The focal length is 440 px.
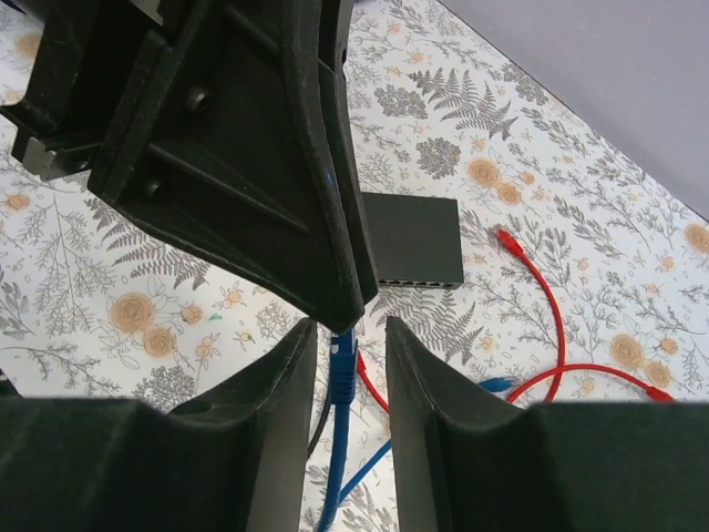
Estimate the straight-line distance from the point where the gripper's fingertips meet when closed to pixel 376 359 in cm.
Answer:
30.0

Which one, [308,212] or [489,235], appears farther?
[489,235]

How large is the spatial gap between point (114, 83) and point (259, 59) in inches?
1.47

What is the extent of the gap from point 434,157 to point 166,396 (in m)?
0.399

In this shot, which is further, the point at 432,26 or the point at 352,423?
the point at 432,26

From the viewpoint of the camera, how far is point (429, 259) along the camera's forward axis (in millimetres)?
460

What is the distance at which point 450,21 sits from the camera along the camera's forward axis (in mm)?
629

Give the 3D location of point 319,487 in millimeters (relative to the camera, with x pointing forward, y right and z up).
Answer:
(393, -32, -196)

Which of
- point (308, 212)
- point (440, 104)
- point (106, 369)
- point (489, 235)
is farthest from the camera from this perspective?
point (440, 104)

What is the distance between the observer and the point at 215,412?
2.74 inches

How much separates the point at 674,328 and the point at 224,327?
1.656ft

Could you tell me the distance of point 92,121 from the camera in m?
0.111

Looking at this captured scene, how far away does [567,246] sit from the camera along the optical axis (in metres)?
0.519

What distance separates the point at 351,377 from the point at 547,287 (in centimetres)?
40.2

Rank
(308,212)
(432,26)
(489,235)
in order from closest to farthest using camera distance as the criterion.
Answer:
(308,212), (489,235), (432,26)

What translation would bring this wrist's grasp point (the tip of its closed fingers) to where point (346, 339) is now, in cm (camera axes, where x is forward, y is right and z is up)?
(0.3, -0.2, -0.5)

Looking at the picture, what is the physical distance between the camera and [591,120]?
600mm

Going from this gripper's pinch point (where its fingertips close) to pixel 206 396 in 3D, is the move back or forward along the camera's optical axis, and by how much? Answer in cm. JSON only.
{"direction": "back", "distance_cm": 6.8}

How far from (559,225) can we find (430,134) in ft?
0.640

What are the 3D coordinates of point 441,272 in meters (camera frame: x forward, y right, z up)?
(0.457, 0.091, -0.001)

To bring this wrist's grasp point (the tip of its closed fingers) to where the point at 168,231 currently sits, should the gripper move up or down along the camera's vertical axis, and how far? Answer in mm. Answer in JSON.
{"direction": "up", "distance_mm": 31}

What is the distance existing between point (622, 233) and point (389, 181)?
0.298m

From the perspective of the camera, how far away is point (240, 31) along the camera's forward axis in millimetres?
103

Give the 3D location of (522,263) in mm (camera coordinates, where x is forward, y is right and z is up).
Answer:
(502, 193, 9)

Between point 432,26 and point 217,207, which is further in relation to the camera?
point 432,26

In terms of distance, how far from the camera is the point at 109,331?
1.359ft

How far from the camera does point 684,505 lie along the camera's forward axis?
0.099 ft
